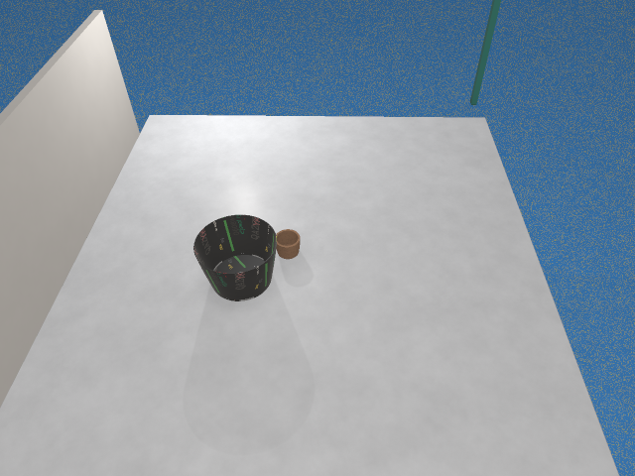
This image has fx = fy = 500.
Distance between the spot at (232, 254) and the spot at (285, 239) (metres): 0.118 metres
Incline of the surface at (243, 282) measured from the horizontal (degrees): 81°
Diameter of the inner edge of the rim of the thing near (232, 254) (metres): 0.158 metres
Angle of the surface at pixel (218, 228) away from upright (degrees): 9°
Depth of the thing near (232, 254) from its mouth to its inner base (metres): 0.100 metres
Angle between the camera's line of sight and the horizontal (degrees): 45°
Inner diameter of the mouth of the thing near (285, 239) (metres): 0.046 metres
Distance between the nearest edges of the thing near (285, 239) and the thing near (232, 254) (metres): 0.022 metres
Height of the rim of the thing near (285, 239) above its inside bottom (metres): 0.037 metres
